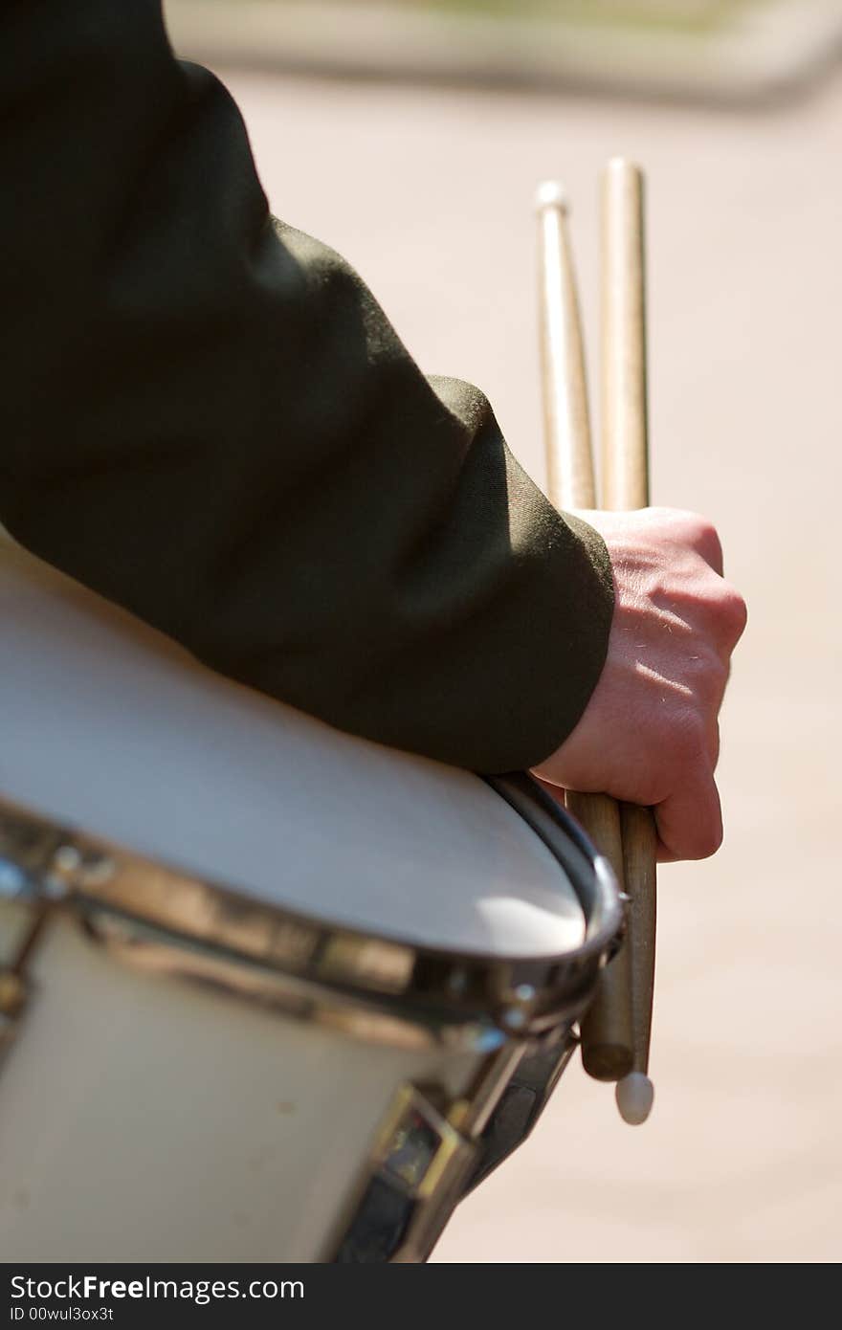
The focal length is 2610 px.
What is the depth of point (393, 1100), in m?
0.79
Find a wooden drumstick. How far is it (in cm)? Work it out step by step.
Position in the image: (628, 498)
Endpoints: (614, 159), (641, 1116)
Apparent span = √((641 − 614)² + (1116 − 159)²) = 957 px
Actual span ≈ 39.0 cm
Depth = focal length × actual span / apparent span = 2610 × 39.0 / 957 = 106.4 cm
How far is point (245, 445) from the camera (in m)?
0.83
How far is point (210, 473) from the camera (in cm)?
83.3
